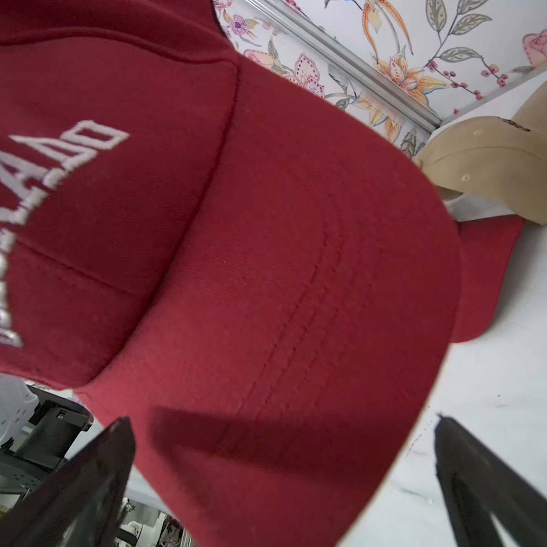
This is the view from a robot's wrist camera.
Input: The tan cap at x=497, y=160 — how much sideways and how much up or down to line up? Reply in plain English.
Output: You'd go 21.9 cm right and 3.5 cm up.
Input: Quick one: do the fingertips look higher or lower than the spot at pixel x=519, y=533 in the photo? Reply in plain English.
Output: The fingertips are higher in the photo.
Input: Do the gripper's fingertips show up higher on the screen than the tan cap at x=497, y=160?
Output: No.
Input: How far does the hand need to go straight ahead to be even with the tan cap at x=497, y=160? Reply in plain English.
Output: 26.4 cm from the fingertips.
